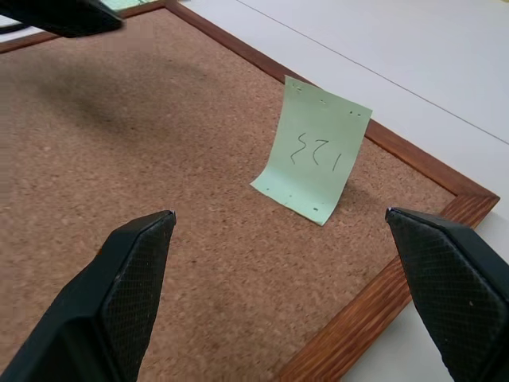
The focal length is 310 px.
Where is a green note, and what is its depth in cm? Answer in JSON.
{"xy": [322, 126], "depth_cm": 16.8}
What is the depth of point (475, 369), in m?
0.06
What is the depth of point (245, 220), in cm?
17.7
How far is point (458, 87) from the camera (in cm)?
29.5
